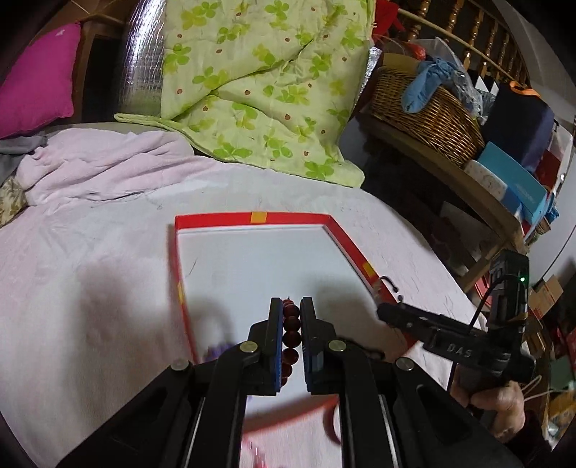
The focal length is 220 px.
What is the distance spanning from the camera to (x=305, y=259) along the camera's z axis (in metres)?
0.325

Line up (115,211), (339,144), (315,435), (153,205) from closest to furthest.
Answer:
(315,435)
(115,211)
(153,205)
(339,144)

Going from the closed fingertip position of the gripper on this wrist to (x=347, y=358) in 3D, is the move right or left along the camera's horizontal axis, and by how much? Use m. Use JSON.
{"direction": "right", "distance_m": 0.021}

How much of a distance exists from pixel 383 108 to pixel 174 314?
83.7 centimetres

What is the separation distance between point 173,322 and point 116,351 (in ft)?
0.240

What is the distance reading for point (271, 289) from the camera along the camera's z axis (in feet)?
0.873

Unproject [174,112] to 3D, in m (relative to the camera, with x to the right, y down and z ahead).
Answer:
(-0.375, -0.447, 0.561)

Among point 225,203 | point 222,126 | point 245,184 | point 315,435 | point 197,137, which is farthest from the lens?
point 222,126

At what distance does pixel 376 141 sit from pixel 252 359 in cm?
115.8

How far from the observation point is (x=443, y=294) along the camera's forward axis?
41.2 centimetres

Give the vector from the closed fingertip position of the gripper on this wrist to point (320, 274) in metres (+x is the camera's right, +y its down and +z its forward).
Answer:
(0.047, 0.004, 0.183)

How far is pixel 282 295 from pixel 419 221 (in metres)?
0.863

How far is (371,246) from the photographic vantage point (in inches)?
17.24

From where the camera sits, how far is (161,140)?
364mm

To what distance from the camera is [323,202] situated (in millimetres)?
514

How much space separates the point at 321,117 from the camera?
2.355 ft

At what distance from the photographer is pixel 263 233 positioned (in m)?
0.337

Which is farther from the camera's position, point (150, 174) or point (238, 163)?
point (238, 163)

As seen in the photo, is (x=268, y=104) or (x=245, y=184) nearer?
(x=245, y=184)

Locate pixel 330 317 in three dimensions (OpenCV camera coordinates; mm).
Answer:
(53, 87, 262)

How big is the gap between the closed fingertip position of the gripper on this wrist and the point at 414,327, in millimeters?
121

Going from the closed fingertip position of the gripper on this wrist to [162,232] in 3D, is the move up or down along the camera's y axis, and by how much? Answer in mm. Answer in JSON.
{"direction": "up", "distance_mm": 56}

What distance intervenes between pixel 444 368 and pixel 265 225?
38.3cm

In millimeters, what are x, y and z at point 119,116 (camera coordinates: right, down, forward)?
(-461, -360, 392)

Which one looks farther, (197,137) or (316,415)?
(197,137)

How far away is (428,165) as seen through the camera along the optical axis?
57.9 cm

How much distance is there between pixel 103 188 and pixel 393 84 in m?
0.884
